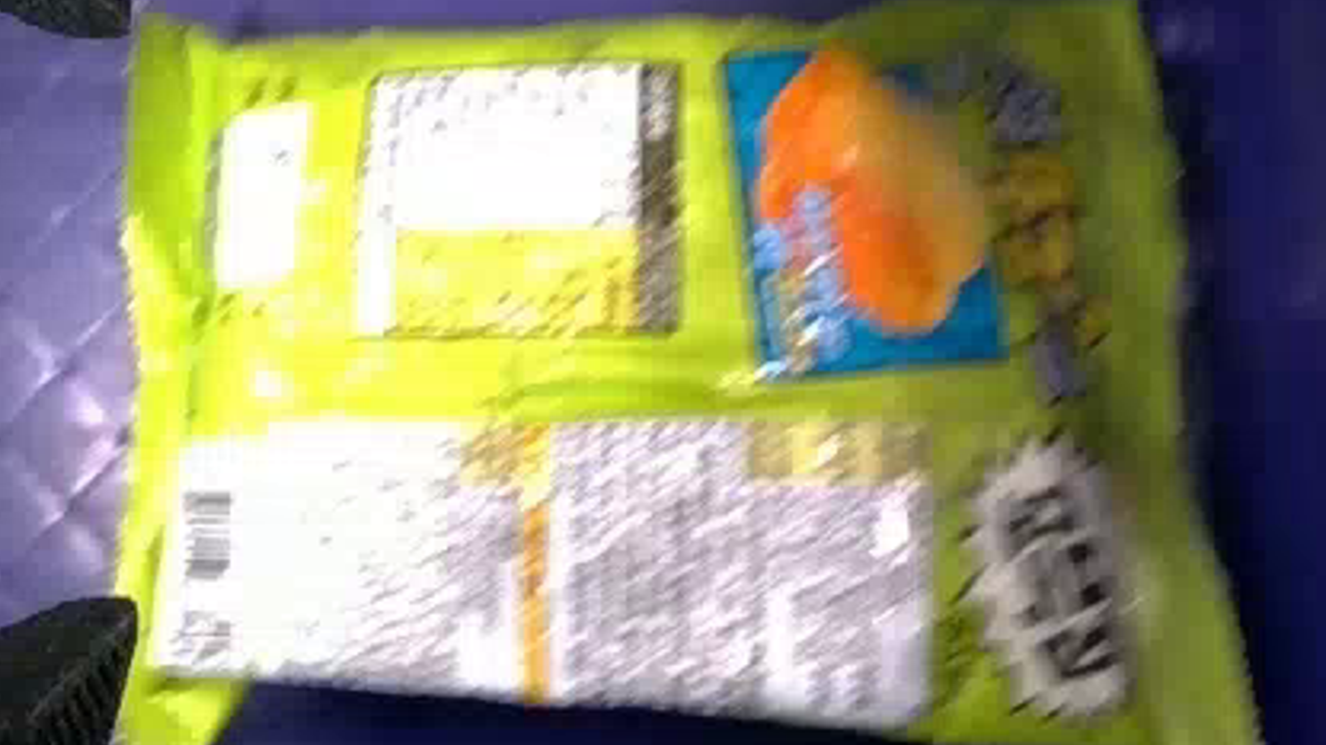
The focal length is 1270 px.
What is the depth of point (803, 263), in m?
0.24
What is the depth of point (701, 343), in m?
0.24
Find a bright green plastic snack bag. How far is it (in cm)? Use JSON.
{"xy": [659, 366], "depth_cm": 24.3}
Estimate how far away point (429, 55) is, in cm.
26.8
